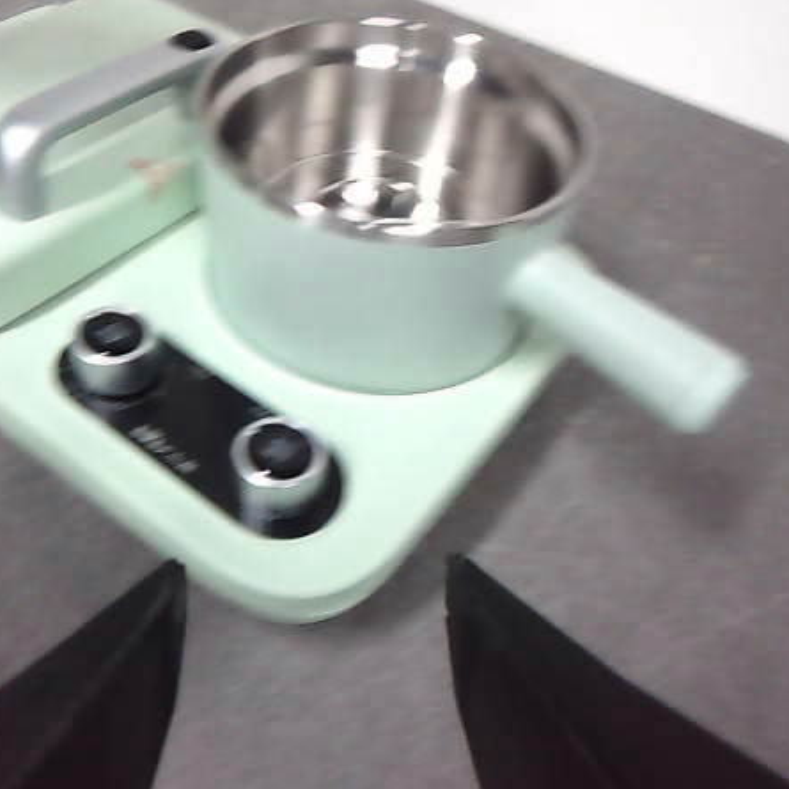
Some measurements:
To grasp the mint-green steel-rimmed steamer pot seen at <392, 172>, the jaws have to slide right.
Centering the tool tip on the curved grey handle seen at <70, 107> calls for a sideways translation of 100 mm left.
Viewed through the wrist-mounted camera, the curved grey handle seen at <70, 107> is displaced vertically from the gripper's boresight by 62 mm up.
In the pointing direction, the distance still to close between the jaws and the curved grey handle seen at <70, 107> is 244 mm.
